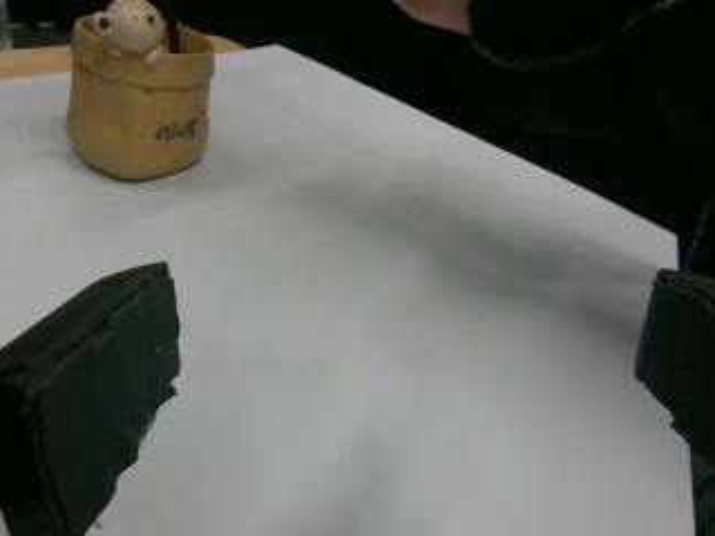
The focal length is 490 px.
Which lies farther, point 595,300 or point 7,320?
point 595,300

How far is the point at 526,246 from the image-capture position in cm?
37.5

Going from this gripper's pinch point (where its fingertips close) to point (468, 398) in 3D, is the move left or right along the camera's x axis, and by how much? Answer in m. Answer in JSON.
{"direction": "right", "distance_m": 0.044}

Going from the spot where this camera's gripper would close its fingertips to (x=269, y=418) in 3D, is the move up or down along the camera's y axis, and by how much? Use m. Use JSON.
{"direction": "down", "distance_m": 0.054}

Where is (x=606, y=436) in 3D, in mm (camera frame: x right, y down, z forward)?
(126, 86, 243)

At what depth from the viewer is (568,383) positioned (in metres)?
0.267

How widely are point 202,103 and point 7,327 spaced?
0.175 meters

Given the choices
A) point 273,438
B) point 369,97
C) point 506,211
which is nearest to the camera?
point 273,438

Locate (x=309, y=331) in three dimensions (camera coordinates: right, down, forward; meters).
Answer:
(-0.024, 0.032, 0.243)

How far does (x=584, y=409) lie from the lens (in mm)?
254

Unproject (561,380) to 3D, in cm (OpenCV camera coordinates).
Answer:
(11.3, 6.3, 26.6)

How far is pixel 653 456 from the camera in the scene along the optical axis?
0.792 feet

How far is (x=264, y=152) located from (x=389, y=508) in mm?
278

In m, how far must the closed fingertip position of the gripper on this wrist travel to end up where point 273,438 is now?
0.109

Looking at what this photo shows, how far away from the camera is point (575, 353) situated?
28.9 cm

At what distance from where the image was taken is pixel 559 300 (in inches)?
13.00

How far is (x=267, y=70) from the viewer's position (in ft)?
1.725

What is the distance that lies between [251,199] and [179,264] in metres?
0.082

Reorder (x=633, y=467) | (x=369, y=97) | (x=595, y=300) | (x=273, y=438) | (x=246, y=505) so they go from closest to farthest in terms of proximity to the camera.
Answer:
1. (x=246, y=505)
2. (x=273, y=438)
3. (x=633, y=467)
4. (x=595, y=300)
5. (x=369, y=97)

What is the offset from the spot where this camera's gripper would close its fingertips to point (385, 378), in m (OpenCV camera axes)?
(0.003, 0.046, 0.120)

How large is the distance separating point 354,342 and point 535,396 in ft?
0.324

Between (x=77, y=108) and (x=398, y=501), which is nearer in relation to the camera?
(x=398, y=501)

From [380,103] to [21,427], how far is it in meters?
0.533

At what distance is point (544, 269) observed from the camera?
356 millimetres

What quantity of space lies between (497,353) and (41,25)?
241.6cm

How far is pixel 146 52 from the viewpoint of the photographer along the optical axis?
0.256 meters
